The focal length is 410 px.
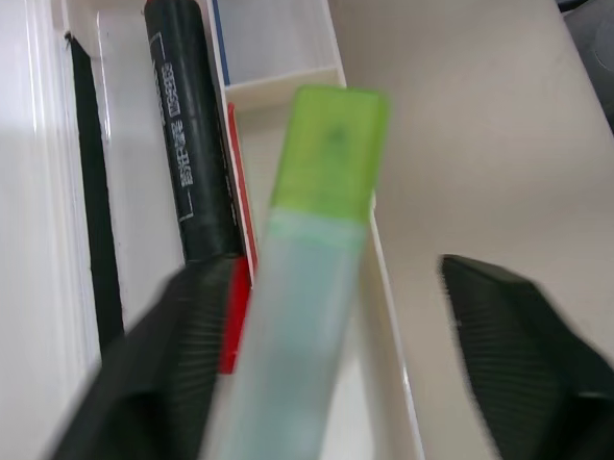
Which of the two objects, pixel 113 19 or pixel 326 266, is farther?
pixel 113 19

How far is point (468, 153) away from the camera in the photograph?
13.6cm

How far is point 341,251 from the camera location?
0.322 feet

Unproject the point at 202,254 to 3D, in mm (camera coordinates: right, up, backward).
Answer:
(-32, -8, -126)

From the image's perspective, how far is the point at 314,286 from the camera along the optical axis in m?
0.10

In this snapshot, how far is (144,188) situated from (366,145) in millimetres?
82

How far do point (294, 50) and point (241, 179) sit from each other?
0.162 ft

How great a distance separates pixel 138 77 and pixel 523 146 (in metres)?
0.14

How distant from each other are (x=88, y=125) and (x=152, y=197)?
0.04 metres

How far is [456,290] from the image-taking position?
93mm

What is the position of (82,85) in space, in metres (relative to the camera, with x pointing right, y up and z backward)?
(-0.079, 0.051, -0.146)

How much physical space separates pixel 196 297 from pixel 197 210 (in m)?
0.06

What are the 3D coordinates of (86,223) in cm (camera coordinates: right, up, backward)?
(-7.3, 0.2, -13.6)

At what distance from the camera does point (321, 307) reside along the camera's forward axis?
96 millimetres

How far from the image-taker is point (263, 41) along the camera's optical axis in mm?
142

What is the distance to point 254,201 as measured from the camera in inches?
5.18

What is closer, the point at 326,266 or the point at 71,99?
the point at 326,266

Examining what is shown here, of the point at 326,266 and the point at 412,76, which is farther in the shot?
the point at 412,76

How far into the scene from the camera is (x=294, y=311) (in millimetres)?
97

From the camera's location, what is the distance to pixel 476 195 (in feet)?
0.43

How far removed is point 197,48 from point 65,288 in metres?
0.09
